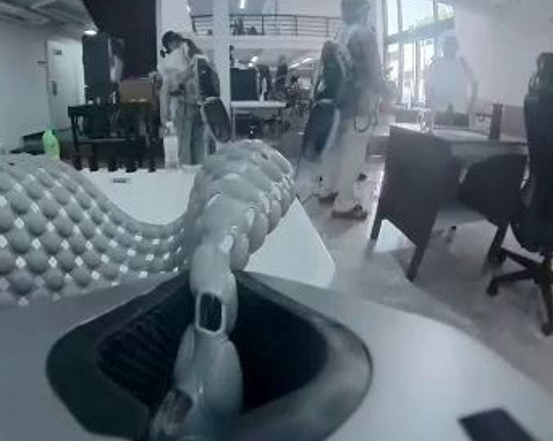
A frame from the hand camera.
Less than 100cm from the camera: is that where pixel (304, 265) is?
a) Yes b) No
a
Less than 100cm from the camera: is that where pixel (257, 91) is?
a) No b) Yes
a
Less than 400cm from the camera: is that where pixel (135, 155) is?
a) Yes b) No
a
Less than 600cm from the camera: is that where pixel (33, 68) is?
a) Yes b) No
a
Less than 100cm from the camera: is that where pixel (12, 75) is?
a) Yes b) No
b
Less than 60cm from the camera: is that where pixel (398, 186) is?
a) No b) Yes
a
